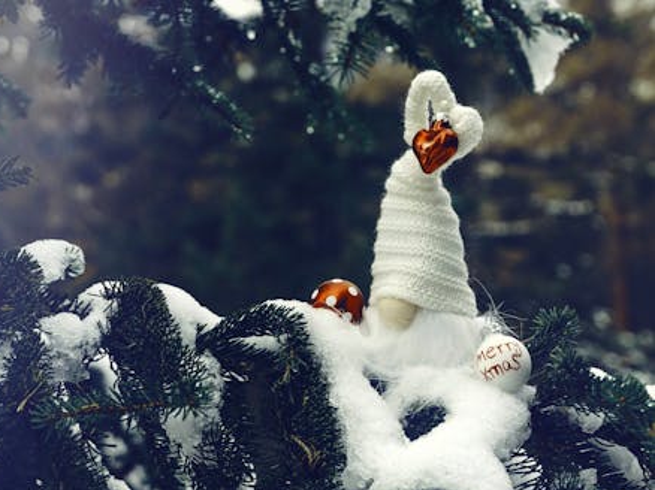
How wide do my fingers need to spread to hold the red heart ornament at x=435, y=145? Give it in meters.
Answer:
0.04
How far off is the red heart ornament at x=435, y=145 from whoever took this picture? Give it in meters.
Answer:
1.26
